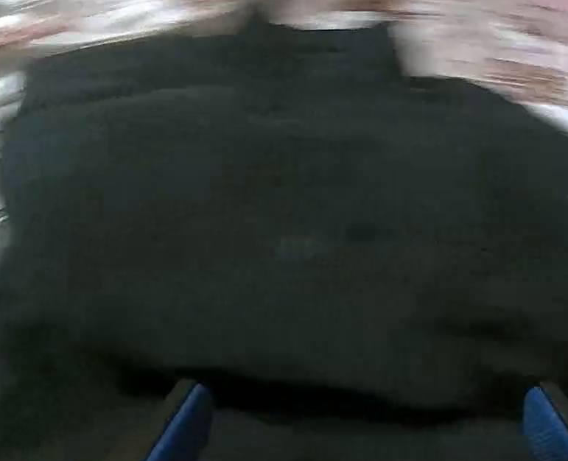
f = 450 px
Measured from the camera, the point at x=133, y=34 is forty-seven centimetres away.
Looking through the camera, the point at x=518, y=86 is about sixty-one centimetres away.
The point at x=555, y=0 lies at roughly one hundred eleven centimetres from the camera.
From the viewpoint of this photo, the point at x=505, y=89 is fifty-nine centimetres away.
From the viewpoint of this photo, the point at x=415, y=36 is sixty-four centimetres away.
Seen from the camera, the point at x=549, y=62 lies at a depth of sixty-eight centimetres.
